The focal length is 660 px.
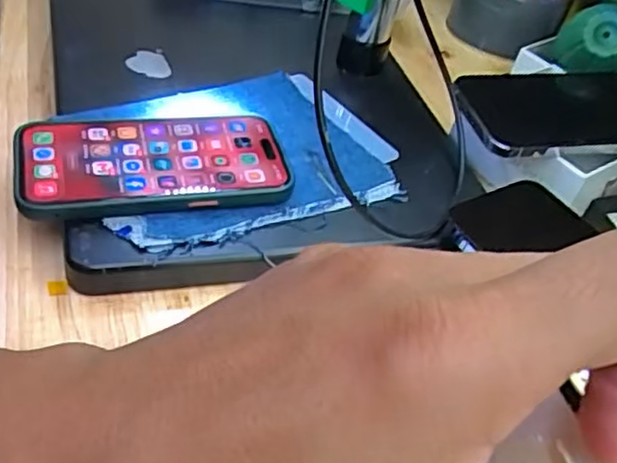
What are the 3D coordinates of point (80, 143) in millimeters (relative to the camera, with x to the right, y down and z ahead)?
(-128, -48, 362)

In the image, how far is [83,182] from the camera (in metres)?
0.342

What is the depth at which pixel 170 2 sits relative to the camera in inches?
20.72

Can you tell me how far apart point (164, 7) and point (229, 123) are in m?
0.188

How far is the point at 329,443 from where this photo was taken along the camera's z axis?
0.342 ft

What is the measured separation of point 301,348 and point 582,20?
438mm

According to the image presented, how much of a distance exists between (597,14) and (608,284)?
41.5 cm

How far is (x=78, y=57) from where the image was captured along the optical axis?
1.457 ft

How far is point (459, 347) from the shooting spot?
10.2 cm

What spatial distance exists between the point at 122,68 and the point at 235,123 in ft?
0.360

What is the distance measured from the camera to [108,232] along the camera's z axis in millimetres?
340

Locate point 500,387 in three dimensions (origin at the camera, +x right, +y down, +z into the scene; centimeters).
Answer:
(3.0, 2.5, 10.3)

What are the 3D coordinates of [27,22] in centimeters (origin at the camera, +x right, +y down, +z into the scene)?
(-21.7, -15.9, 50.2)

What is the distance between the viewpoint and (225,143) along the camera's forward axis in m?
0.385

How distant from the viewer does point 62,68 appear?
447 millimetres

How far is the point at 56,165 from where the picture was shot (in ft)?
1.138

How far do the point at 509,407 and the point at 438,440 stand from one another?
0.041 feet
